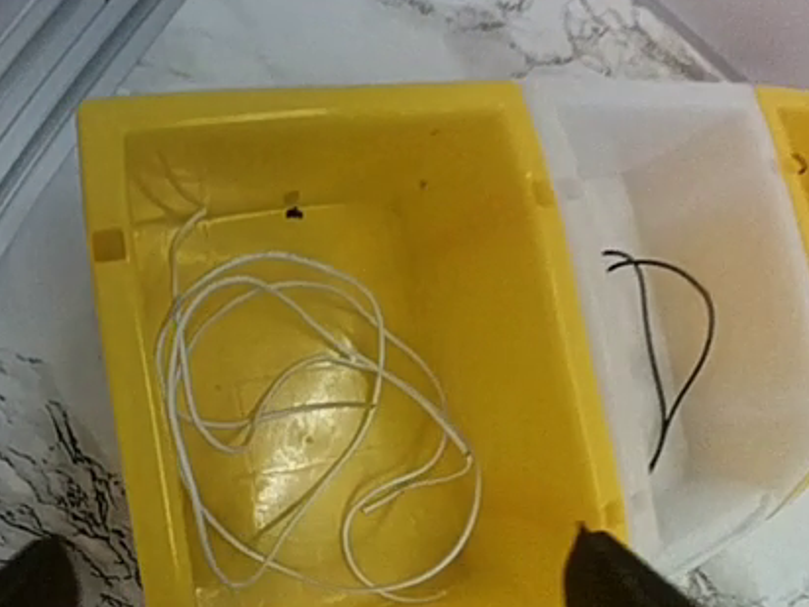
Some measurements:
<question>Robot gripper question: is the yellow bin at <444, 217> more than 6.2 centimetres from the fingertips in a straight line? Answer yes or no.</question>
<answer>yes</answer>
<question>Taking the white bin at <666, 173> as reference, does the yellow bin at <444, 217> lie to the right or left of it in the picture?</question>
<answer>left</answer>
